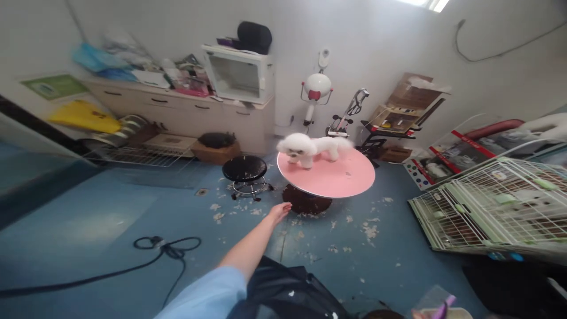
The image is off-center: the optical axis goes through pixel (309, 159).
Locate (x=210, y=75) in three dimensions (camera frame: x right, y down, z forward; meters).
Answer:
(-0.881, -1.000, 1.249)

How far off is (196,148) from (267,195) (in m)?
1.058

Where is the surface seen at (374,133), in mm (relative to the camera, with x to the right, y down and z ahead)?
(758, -413, 1632)

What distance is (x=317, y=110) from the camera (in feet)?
5.852

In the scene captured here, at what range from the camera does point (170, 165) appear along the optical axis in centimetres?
148.6

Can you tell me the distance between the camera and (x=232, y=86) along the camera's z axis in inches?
53.13

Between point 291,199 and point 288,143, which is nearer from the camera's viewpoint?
point 288,143

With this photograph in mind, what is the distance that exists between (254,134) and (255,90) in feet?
1.961

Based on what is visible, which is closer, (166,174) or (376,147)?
(166,174)

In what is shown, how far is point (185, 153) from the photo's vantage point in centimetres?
151.3

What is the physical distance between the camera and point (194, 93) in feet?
4.496

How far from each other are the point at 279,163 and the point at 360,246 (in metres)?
1.289

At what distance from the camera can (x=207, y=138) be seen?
1571mm

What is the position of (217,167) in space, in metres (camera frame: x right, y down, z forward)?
(-1.116, 0.114, 1.706)

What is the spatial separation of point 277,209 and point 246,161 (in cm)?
84.3

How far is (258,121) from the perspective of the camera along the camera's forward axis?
1.490 metres

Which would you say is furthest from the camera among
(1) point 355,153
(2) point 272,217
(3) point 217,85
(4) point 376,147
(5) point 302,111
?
(4) point 376,147

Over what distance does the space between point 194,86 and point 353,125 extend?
6.197 ft

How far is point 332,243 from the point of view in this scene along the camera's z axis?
128.0 cm

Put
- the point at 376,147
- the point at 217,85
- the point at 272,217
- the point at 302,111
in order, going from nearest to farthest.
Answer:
the point at 272,217
the point at 217,85
the point at 302,111
the point at 376,147

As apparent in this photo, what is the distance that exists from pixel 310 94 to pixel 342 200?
1.488 metres

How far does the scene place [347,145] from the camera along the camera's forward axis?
1.009m

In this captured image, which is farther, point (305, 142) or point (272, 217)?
point (305, 142)
